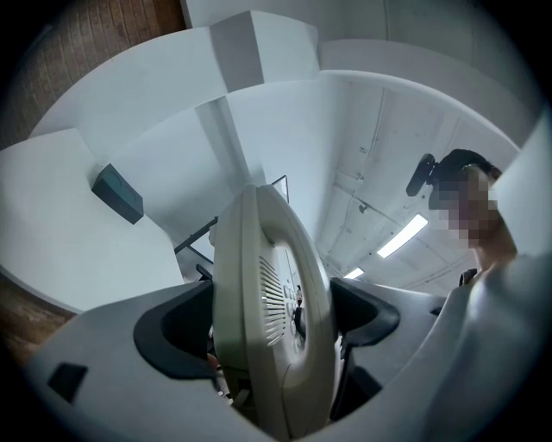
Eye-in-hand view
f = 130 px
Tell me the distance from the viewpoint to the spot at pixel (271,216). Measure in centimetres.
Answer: Its depth is about 10.6 centimetres.
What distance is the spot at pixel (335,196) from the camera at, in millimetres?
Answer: Around 2415 millimetres.
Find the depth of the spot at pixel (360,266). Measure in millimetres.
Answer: I'd say 3329 millimetres.
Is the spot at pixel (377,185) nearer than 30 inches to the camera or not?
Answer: No.
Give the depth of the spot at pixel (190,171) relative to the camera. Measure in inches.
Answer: Its depth is about 30.3 inches.
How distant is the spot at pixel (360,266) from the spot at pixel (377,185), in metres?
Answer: I'd say 2.688 metres.
